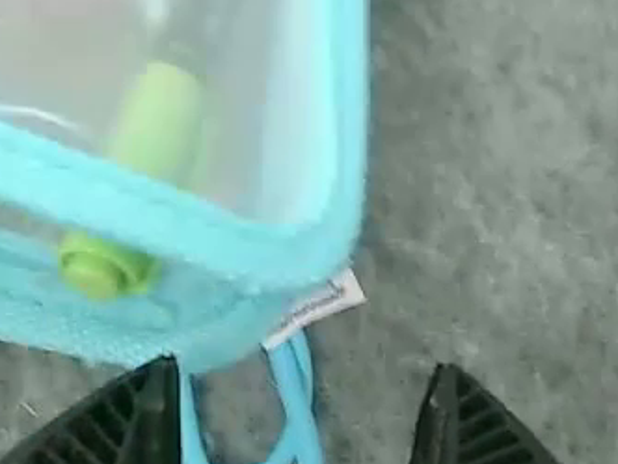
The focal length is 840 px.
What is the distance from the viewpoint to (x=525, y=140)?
0.232 meters

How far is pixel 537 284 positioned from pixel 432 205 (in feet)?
0.114

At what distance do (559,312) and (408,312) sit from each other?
4.1 centimetres

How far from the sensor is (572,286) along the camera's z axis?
229 millimetres

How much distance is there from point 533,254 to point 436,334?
0.113 ft

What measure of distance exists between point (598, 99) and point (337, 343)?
9.9 cm

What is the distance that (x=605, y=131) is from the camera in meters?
0.237

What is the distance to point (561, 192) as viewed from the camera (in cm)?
23.2

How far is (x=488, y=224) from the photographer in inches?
8.97

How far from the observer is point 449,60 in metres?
0.232

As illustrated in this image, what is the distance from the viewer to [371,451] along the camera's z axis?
0.707ft

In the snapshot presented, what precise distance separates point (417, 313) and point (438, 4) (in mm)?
84

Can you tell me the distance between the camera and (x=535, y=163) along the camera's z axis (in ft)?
0.762

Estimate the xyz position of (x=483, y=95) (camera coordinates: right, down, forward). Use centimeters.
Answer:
(4.7, -3.7, 23.2)

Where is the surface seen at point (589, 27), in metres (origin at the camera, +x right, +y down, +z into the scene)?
(0.077, -0.056, 0.240)

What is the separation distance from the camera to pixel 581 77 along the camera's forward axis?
0.779ft

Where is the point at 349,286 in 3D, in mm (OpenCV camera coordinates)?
(10, 14, 220)
